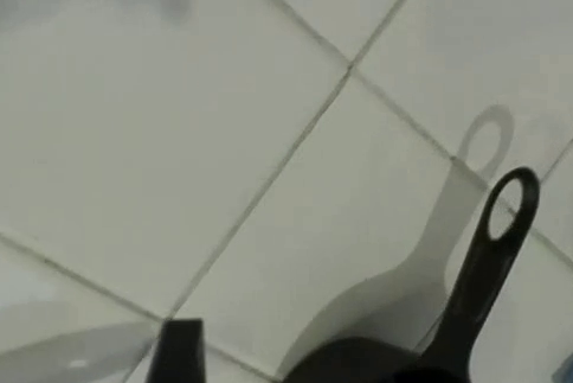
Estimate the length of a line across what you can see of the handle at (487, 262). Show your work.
Actual size ~ 9.3 cm
Opposite edges: (444, 368), (527, 168)
Apparent size = sqrt((527 - 444)**2 + (368 - 168)**2) = 217 px
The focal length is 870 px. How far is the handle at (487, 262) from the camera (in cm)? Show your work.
Depth = focal length * actual size / apparent size = 870 * 9.3 / 217 = 37.3 cm
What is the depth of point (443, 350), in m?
0.378
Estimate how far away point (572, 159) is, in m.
0.371
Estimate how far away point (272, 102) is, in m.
0.302
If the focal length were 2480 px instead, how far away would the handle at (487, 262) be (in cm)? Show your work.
Depth = focal length * actual size / apparent size = 2480 * 9.3 / 217 = 106.3 cm
